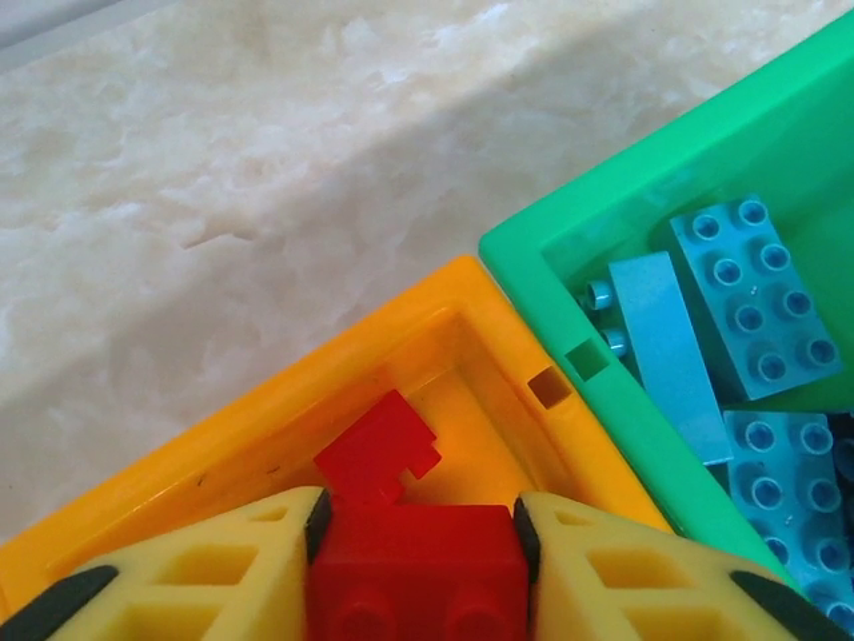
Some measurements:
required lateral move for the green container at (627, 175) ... right
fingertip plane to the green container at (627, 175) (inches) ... 2.0
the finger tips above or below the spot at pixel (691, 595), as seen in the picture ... above
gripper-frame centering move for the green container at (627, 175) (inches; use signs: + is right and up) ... 1.8, 2.0
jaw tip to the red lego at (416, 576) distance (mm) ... 21
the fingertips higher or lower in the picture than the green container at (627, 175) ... lower
